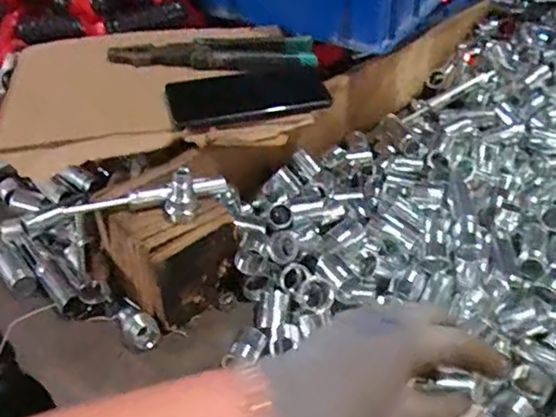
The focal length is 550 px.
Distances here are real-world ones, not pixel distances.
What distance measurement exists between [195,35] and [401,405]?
19.62 inches

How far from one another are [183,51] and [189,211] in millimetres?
239

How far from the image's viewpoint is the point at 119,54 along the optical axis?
618 millimetres

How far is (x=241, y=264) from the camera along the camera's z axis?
49.5cm

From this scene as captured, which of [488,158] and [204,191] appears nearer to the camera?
[204,191]

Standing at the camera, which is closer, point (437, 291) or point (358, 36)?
point (437, 291)

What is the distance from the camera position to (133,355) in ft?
1.54

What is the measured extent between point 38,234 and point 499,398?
455mm

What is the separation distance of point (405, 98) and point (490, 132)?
14.0 cm

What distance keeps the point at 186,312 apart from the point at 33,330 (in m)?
0.15

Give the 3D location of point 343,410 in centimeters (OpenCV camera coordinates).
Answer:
(3.6, 11.2, 30.5)

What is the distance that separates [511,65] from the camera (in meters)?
0.76

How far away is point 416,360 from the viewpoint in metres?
0.31

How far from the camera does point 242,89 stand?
602 mm

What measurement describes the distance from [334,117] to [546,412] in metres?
0.41

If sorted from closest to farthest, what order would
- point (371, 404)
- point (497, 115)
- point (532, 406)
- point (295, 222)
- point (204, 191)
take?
point (371, 404) → point (532, 406) → point (204, 191) → point (295, 222) → point (497, 115)

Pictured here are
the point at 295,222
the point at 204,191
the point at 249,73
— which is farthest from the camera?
the point at 249,73

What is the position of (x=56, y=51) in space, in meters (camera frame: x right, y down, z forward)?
(-0.254, -0.179, 0.626)

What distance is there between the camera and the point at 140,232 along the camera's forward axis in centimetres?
45.9

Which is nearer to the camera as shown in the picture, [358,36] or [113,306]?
[113,306]

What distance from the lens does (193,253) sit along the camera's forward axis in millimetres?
468

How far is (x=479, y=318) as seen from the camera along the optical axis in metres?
0.45

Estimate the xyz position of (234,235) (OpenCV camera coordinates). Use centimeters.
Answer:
(-4.0, 2.4, 49.8)
